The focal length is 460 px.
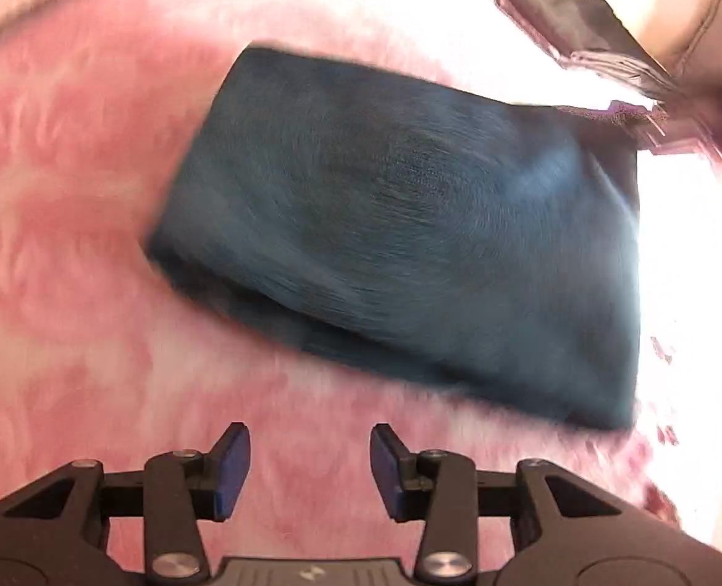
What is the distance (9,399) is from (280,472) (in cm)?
16.5

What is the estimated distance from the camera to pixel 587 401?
277 millimetres

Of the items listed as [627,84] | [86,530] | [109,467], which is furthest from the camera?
[627,84]

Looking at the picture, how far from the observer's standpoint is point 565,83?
0.537 metres

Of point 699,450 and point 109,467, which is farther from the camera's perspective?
point 699,450

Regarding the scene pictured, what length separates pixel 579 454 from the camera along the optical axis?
278 millimetres

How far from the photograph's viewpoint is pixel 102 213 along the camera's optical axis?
276 millimetres

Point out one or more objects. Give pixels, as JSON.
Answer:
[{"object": "folded blue cloth", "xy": [414, 236]}]

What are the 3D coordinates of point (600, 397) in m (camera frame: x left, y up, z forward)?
(-0.165, -0.067, 0.279)

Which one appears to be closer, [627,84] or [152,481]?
[152,481]

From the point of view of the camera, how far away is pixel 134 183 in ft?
0.964

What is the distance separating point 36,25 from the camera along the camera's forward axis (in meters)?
0.344

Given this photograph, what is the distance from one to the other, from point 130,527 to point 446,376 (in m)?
0.195

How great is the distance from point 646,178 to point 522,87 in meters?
0.183

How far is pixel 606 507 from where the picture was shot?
76mm

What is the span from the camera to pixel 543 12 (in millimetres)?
572

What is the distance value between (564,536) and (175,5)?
56.1 centimetres

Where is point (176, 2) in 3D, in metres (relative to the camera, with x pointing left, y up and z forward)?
(0.197, 0.338, 0.421)
